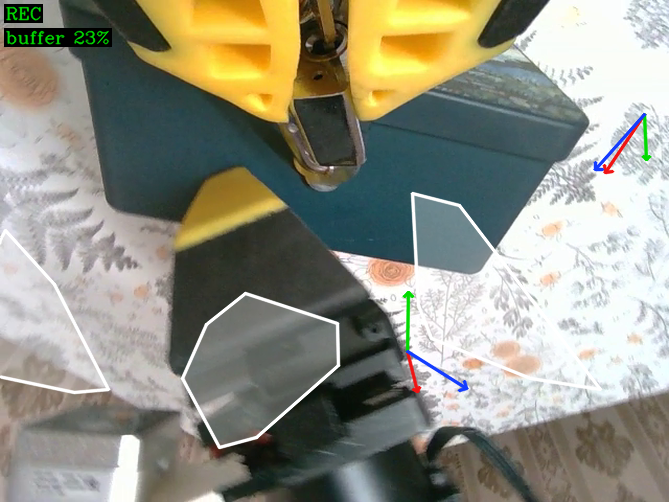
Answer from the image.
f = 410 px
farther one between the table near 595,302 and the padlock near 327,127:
table
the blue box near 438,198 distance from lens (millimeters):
156
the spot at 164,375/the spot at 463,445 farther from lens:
spot at 463,445
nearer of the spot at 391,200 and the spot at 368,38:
spot at 368,38
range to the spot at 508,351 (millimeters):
431
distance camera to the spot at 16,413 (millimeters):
420
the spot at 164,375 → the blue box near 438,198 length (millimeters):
420
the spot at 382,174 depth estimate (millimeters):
149
